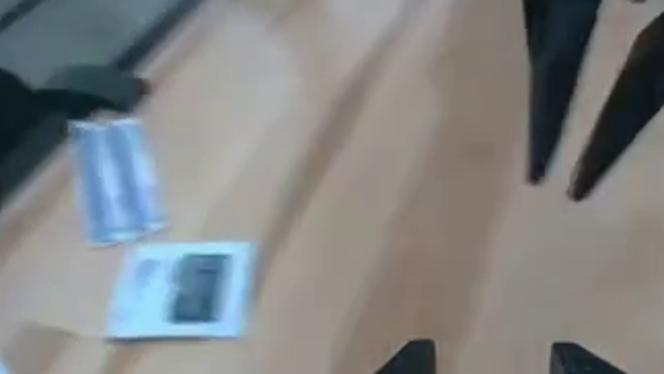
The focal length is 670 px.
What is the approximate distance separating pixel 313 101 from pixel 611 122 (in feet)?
0.66

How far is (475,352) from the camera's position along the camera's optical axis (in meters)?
0.25

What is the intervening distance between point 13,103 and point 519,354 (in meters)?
0.31

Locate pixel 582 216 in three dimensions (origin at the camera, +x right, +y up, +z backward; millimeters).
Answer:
(117, -13, -299)

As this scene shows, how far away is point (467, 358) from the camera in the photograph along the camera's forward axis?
25.0 centimetres

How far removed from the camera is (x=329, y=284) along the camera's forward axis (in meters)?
0.28

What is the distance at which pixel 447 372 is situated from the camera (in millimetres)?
246

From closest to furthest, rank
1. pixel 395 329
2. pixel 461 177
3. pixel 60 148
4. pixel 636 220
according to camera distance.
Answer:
pixel 395 329
pixel 636 220
pixel 461 177
pixel 60 148

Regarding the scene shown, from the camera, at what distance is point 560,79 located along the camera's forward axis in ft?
0.66

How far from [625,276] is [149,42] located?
0.32 meters

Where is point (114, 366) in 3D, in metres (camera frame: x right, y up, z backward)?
(-0.083, -0.070, -0.267)

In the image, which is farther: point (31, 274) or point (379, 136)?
point (379, 136)

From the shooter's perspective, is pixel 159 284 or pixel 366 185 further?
pixel 366 185

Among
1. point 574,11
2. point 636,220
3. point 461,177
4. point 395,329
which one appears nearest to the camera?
point 574,11

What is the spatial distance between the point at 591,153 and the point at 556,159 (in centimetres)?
11.2

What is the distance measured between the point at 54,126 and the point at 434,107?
0.669 feet

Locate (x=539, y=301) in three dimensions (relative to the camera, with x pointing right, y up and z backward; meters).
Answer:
(0.087, -0.047, -0.267)

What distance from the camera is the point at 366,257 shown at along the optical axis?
295 millimetres

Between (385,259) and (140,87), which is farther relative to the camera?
(140,87)

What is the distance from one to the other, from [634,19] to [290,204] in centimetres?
26.2

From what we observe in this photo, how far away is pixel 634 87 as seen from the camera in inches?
8.08

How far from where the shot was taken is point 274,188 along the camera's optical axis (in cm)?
33.4

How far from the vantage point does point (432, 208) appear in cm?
31.2
